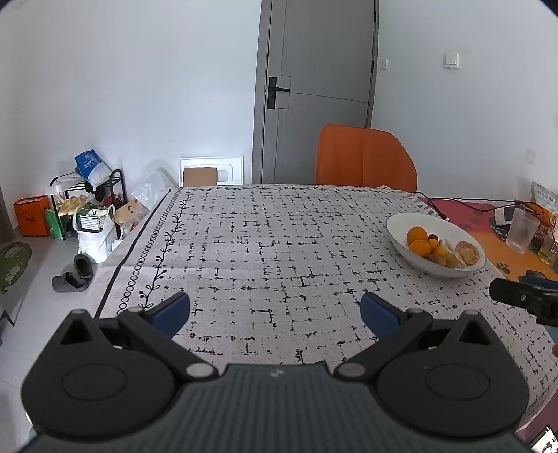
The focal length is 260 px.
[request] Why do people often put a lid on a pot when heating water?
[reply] A lid keeps heat in, so the water boils sooner.
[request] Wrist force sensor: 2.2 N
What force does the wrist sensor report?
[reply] 2.2 N
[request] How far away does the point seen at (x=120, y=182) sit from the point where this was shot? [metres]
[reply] 1.70 metres
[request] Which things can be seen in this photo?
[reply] A speckled table, a white bowl of orange fruit, a clear cup, an orange chair, a grey door, bags and black gripper parts.
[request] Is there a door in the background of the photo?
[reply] Yes, there is.
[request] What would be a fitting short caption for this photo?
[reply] Speckled table in a bright room
